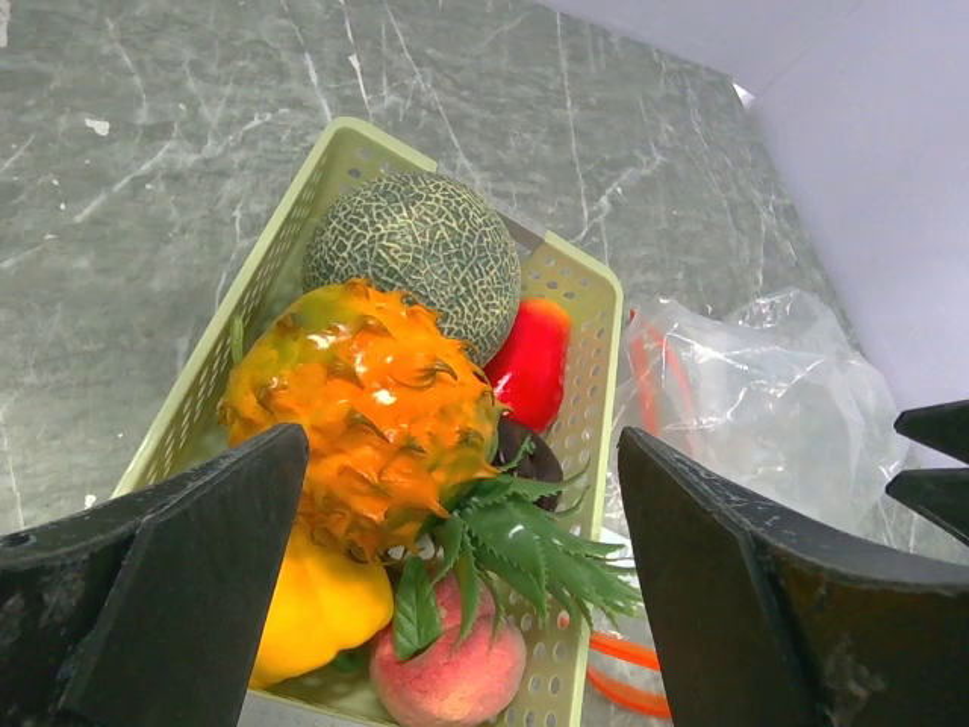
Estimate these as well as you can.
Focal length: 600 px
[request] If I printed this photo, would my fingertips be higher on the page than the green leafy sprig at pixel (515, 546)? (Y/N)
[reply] Y.
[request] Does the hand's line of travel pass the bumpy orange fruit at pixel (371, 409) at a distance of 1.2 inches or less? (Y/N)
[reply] N.
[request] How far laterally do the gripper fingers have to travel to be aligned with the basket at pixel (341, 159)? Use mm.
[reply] 87 to the left
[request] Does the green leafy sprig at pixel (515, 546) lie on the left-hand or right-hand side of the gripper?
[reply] right
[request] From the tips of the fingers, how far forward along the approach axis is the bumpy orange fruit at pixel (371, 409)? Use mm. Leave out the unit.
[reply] 37
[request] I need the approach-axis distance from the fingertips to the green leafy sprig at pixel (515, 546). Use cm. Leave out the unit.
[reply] 1.3
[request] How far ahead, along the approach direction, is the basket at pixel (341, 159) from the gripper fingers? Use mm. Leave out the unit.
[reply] 234
